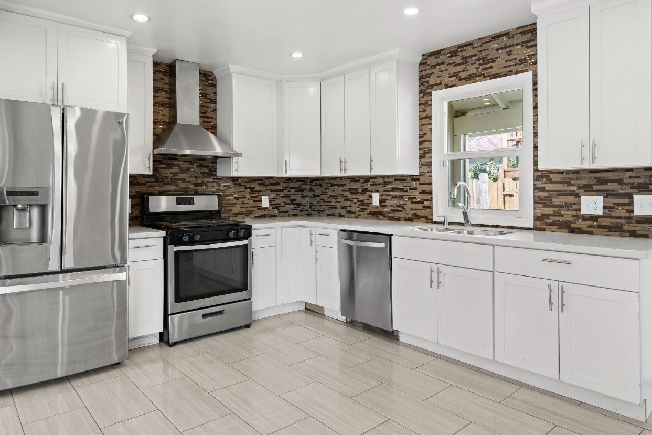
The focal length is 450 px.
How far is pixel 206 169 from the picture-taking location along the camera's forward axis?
439 cm

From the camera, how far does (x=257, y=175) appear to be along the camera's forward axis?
4436mm

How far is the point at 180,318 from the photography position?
11.5 feet

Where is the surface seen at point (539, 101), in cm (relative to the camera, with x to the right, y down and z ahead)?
(141, -77, 298)

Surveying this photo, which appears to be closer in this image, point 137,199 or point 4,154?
point 4,154

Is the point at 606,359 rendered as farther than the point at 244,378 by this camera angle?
No

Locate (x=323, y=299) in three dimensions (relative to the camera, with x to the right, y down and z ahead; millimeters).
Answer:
(-22, 755, 4166)

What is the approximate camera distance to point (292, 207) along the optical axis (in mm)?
5134

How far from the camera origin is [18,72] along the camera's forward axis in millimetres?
2786

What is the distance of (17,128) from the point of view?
2.59 metres

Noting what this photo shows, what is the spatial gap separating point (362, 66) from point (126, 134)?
7.31ft

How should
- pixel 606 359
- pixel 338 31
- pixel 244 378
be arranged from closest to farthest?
pixel 606 359, pixel 244 378, pixel 338 31

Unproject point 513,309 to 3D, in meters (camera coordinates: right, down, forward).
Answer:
(1.14, 0.56, 2.78)

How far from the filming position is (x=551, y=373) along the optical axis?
2632 mm

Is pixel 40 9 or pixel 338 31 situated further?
pixel 338 31

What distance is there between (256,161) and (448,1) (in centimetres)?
232

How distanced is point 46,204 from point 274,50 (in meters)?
2.17

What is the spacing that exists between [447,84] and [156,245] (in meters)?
2.74

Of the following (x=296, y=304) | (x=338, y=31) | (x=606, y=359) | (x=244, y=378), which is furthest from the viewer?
(x=296, y=304)

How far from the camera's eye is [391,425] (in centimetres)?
232

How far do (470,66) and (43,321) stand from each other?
3589mm

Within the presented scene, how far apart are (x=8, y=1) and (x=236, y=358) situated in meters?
2.77

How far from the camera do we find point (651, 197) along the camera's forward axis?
9.02 ft
